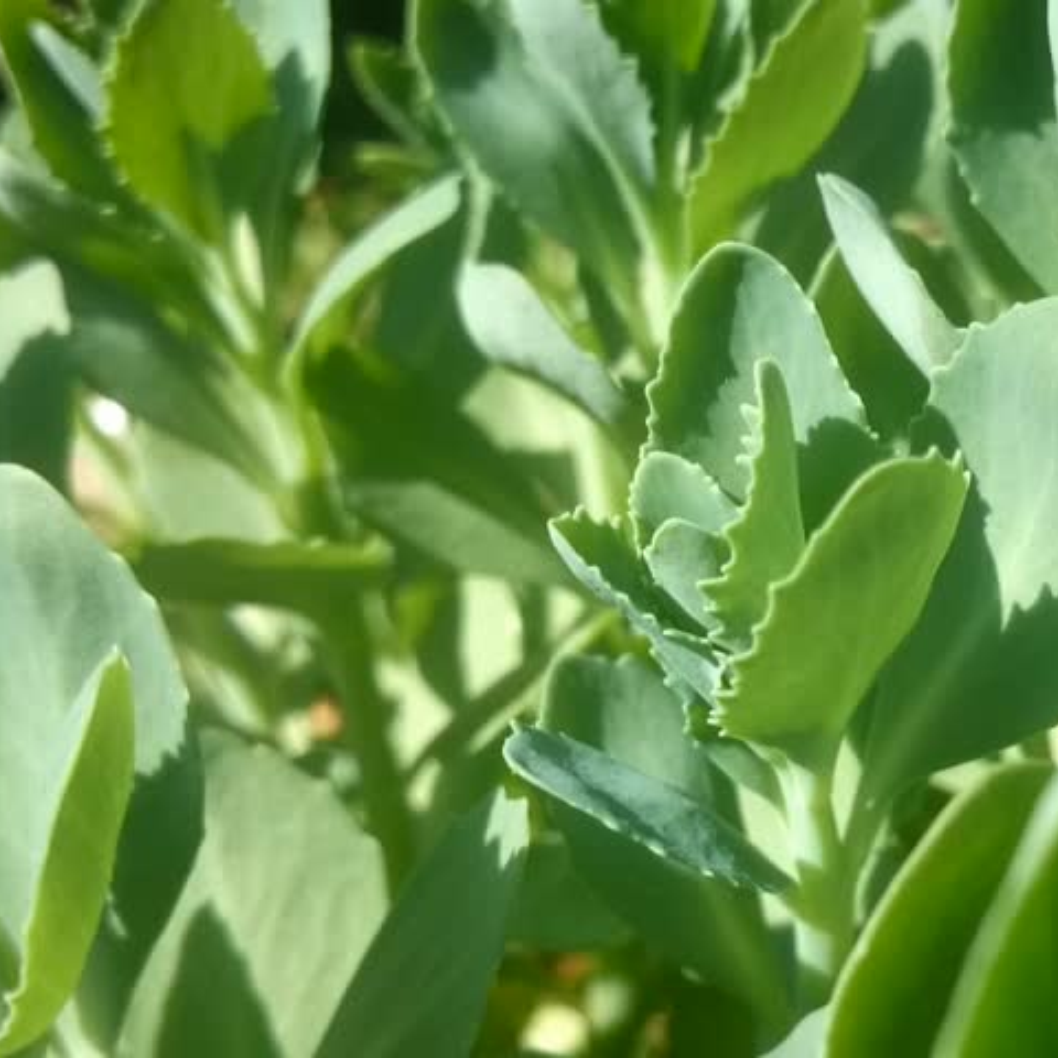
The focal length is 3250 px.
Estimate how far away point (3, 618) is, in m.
0.379
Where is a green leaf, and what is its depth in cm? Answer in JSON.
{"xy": [1023, 545], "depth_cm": 35.7}
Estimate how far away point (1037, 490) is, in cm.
35.2
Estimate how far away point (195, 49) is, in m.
0.446
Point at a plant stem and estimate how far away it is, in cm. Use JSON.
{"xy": [369, 732], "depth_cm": 48.9}
